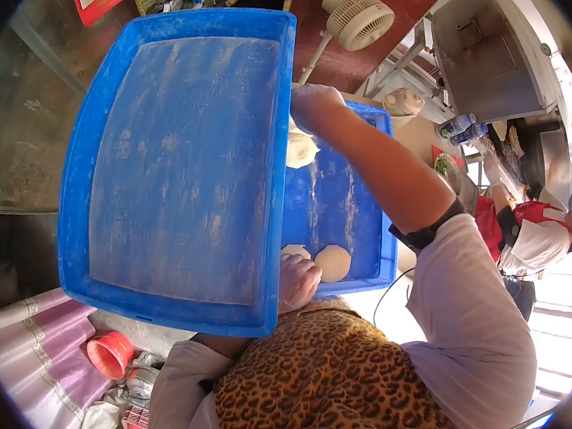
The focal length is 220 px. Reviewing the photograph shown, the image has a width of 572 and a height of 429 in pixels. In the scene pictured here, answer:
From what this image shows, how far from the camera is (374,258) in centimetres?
53.8

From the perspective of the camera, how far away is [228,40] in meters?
0.29

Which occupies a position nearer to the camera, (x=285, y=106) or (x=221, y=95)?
(x=285, y=106)

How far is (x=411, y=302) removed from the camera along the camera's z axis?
0.889ft

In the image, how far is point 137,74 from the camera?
0.845 feet

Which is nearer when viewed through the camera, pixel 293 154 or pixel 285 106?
pixel 285 106

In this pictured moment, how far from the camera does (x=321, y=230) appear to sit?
0.52 meters

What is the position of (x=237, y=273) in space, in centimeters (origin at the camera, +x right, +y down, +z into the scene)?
(-6.3, 7.7, 27.5)

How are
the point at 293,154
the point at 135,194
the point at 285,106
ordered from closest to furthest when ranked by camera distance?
the point at 285,106 → the point at 135,194 → the point at 293,154

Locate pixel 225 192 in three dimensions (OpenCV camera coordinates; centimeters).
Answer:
(-7.9, -2.9, 27.7)

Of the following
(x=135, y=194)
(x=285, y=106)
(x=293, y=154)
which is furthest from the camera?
(x=293, y=154)

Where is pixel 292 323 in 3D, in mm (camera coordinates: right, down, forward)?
(10, 188, 344)

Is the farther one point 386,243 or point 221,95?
point 386,243

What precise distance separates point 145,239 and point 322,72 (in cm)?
139.0

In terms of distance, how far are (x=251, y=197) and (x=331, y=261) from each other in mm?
305

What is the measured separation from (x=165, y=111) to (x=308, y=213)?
37.5 centimetres

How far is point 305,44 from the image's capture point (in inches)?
39.89

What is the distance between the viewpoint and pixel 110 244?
0.797ft

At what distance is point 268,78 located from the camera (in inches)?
11.76

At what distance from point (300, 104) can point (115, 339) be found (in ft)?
5.17

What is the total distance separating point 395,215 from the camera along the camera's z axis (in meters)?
0.28

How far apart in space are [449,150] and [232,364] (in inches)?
43.18

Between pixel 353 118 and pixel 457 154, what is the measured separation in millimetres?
889
